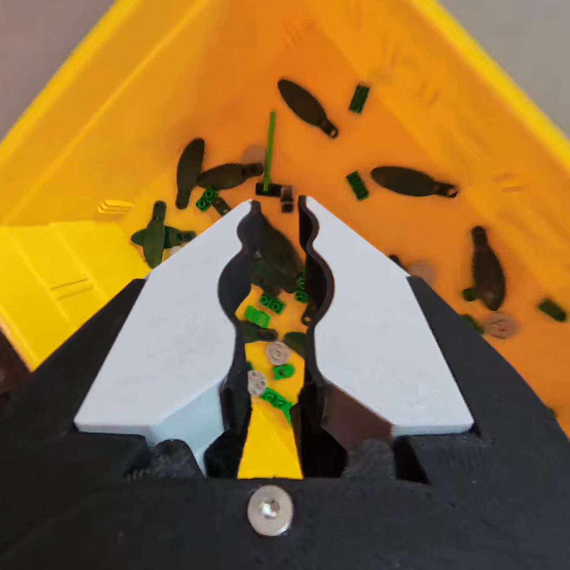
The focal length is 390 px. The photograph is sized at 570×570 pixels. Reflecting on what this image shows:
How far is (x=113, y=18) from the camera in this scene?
0.136m

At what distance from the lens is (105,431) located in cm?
6.7

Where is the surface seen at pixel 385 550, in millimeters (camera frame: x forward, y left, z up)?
(51, -12, -31)

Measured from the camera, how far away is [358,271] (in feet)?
0.321

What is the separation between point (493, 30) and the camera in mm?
190

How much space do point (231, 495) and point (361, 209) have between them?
0.626 ft

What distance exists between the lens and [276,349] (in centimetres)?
25.4

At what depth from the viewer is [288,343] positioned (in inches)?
9.89

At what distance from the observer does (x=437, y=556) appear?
51 mm

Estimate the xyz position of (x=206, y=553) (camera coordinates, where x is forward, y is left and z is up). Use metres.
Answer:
(0.051, 0.009, -0.031)

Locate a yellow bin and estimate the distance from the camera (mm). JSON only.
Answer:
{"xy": [169, 25], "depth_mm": 152}

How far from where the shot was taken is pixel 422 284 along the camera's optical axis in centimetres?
9.4

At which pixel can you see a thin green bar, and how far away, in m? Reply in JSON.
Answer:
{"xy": [270, 145], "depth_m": 0.225}
